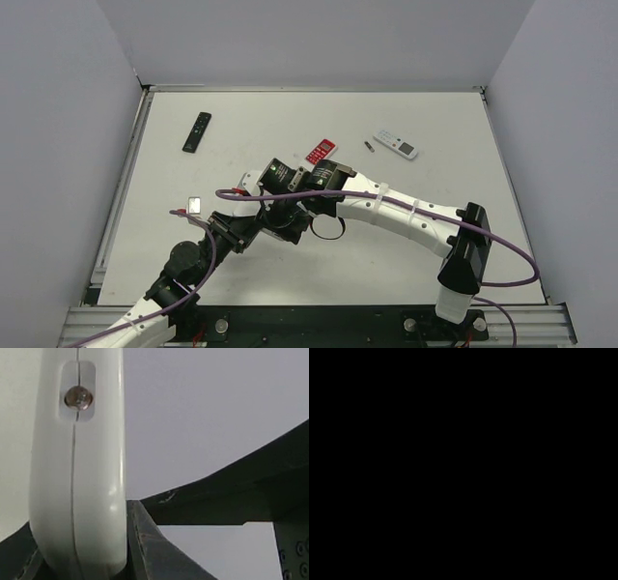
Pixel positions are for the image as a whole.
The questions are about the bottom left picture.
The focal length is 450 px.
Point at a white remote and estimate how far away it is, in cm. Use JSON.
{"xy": [82, 439], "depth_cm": 8.4}
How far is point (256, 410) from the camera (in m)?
0.820
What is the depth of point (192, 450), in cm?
84.1
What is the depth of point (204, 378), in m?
0.846
